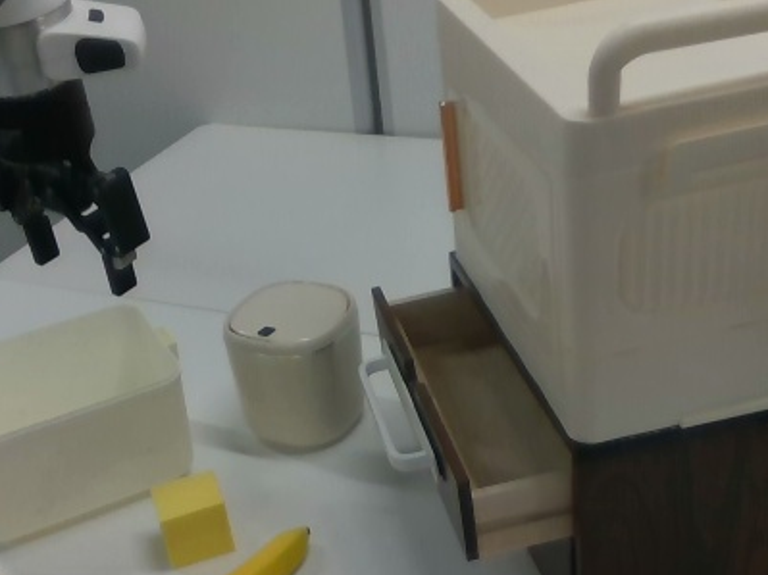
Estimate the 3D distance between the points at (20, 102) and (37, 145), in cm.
3.0
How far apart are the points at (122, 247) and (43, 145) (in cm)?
8.9
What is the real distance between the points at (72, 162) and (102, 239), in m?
0.060
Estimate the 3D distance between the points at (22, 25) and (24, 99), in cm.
6.9
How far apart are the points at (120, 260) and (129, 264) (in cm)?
1.1
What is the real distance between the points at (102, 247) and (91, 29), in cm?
15.9
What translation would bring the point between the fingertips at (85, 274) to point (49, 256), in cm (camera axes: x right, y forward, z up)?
-3.4, 2.1, 1.6
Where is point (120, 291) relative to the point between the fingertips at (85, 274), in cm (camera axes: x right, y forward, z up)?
3.4, -3.3, -1.7
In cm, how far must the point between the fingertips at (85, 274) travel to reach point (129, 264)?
6.1
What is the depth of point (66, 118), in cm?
81.9
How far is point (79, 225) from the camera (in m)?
0.860
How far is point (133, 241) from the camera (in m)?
0.857
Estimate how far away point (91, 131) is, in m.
0.846
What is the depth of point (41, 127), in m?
0.812
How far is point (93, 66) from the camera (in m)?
0.794
